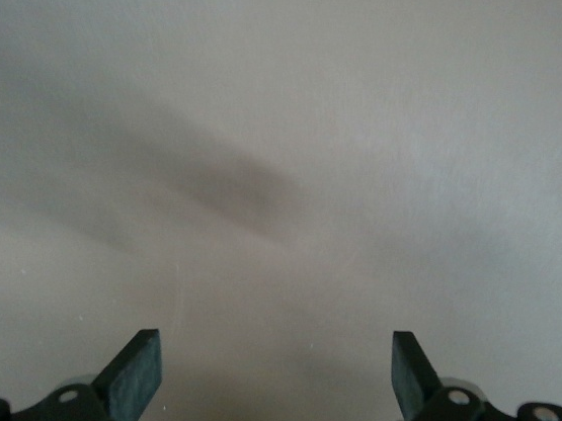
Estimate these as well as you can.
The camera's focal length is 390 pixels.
Euclidean the surface at 368,397–the surface at 277,320 (cm) = 9.3
closer to viewer the surface at 99,18 vs the surface at 359,388 = surface at 99,18
depth reading for the surface at 376,412 (cm) = 28.3
camera range to the surface at 368,397 (cm) = 27.8
